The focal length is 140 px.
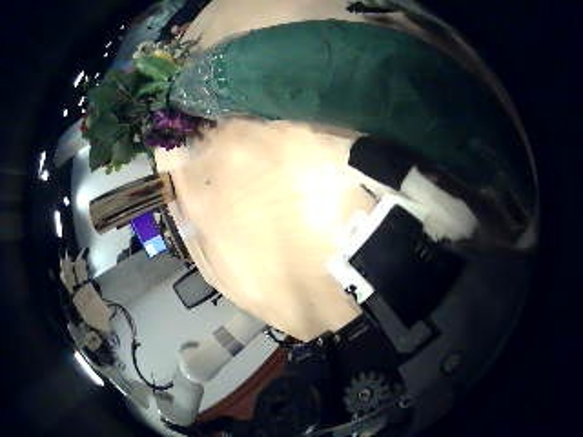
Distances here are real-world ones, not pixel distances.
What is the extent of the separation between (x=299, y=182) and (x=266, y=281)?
135 millimetres

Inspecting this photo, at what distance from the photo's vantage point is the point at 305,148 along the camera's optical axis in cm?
7.6

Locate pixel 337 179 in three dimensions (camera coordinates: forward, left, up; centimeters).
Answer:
(7.1, -2.8, 2.0)

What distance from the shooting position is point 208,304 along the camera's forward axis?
164.0cm

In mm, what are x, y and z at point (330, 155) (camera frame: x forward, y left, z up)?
(69, -23, 32)

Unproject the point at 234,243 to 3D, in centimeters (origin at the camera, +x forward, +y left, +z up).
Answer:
(18.0, 7.3, -3.8)

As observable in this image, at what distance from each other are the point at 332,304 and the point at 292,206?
97 millimetres

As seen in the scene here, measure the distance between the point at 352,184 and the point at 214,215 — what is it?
7.44 inches

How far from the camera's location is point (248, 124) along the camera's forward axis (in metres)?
0.09

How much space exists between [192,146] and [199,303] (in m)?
2.01

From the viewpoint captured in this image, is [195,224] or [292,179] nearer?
[292,179]

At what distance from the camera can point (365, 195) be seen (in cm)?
6.5

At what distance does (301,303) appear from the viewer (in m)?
0.14

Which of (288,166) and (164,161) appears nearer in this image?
(288,166)

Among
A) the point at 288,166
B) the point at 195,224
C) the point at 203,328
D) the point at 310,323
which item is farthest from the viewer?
the point at 203,328

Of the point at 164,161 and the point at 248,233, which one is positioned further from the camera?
the point at 164,161

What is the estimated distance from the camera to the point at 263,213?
11.9 cm

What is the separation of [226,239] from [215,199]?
6.1 centimetres

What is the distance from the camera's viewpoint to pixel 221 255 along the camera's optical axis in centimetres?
24.2

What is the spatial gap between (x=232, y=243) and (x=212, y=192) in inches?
2.95

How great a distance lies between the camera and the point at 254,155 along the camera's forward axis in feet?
0.33

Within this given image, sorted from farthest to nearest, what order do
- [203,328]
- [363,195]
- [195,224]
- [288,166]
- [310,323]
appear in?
[203,328] → [195,224] → [310,323] → [288,166] → [363,195]

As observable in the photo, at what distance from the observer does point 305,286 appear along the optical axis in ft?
0.40
